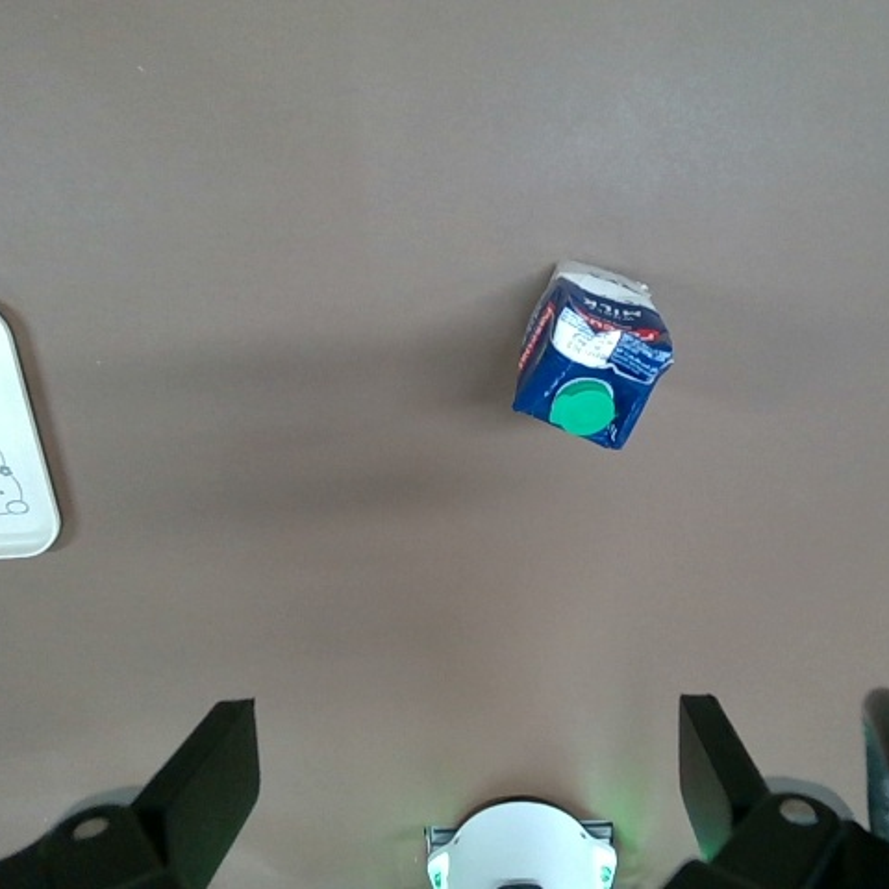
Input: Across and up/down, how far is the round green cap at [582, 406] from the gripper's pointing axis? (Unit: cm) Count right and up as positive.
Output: 4.8, 5.6
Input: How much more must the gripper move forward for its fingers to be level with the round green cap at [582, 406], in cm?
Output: 22.3
